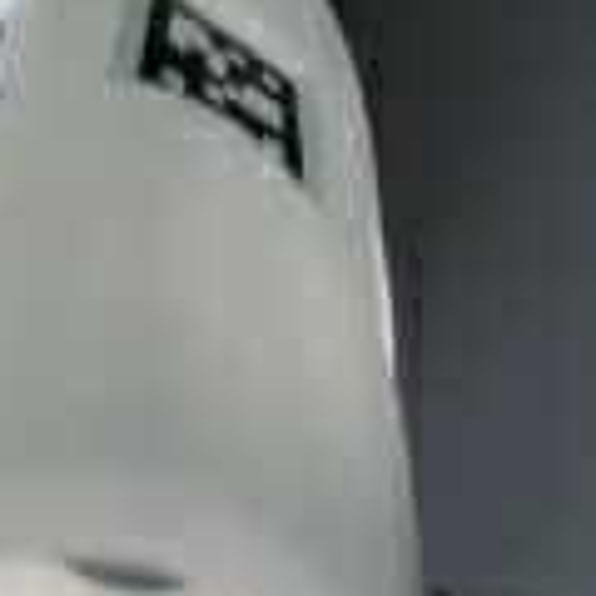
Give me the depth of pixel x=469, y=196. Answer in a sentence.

Its depth is about 6.8 inches.

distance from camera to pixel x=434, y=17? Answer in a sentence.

It's 6.5 inches away.

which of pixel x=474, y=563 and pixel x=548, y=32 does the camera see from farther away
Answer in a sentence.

Pixel x=474, y=563, it's more distant.

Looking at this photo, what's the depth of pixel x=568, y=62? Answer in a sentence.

I'd say 6.5 inches.

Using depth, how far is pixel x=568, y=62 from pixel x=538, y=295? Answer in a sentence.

My estimate is 1.2 inches.

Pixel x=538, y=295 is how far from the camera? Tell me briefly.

Around 7.0 inches.

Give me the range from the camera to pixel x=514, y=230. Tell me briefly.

Estimated at 6.9 inches.

